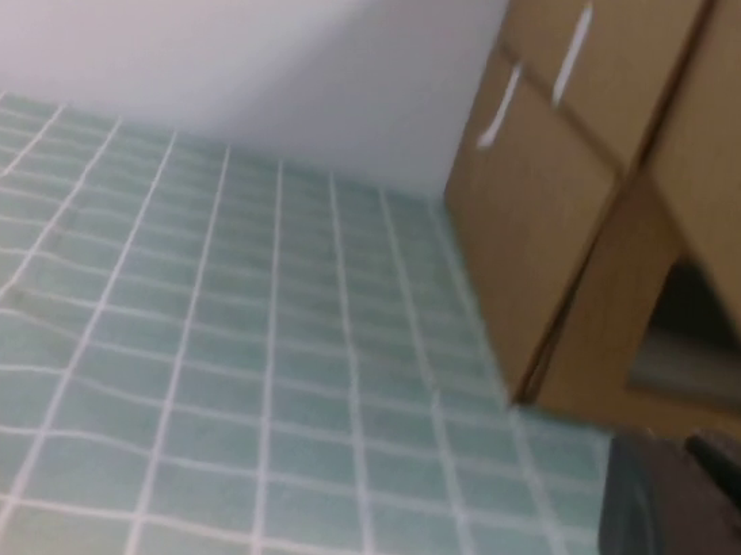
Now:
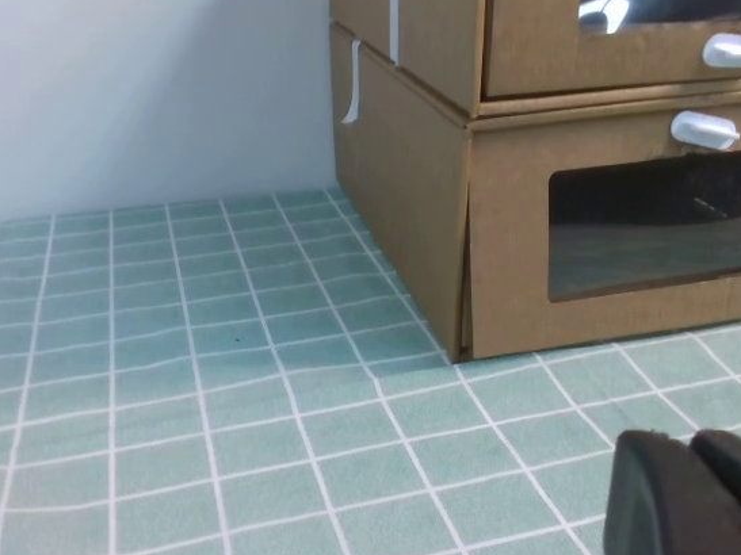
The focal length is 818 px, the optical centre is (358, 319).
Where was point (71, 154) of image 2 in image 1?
[214, 82]
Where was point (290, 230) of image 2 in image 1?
[388, 226]
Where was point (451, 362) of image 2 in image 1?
[510, 402]
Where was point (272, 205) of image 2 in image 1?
[377, 197]
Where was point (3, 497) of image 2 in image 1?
[71, 362]
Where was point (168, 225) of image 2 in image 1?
[278, 179]
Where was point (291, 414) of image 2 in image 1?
[349, 392]
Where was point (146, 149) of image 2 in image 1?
[284, 103]
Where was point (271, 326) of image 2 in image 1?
[350, 307]
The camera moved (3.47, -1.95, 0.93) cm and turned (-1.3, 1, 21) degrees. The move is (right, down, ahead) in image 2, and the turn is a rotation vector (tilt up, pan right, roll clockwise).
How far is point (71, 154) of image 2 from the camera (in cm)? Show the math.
Match in image 1: (214, 82)
Lens distortion: small
With the camera's turn undone = (214, 82) rotated by (1.3, -1, -21) degrees = (119, 132)
Disparity in x = 119 - 71 = 48 px
Pixels from centre = 119 - 358 = -239 px
Depth = (focal length · move right - pixels from centre · move ahead) / disparity = (818 · 3.47 - (-239) · 0.93) / 48 = (2838.46 - (-222.27)) / 48 = 3060.73 / 48 = 63.8 cm
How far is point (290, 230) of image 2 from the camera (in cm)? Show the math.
Match in image 1: (388, 226)
Lens distortion: small
With the camera's turn undone = (388, 226) rotated by (1.3, -1, -21) degrees = (335, 206)
Disparity in x = 335 - 290 = 45 px
Pixels from centre = 335 - 358 = -23 px
Depth = (focal length · move right - pixels from centre · move ahead) / disparity = (818 · 3.47 - (-23) · 0.93) / 45 = (2838.46 - (-21.39)) / 45 = 2859.85 / 45 = 63.6 cm
